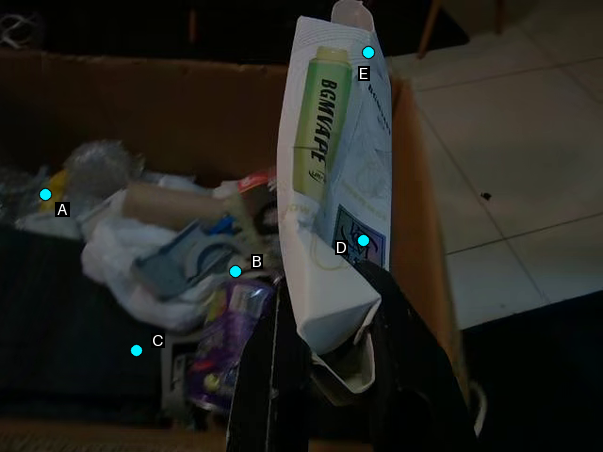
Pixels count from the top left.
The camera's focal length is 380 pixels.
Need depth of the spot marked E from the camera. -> ~13.3 cm
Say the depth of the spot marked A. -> ~40.5 cm
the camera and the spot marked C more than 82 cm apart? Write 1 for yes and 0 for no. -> 0
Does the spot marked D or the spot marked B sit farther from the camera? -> the spot marked B
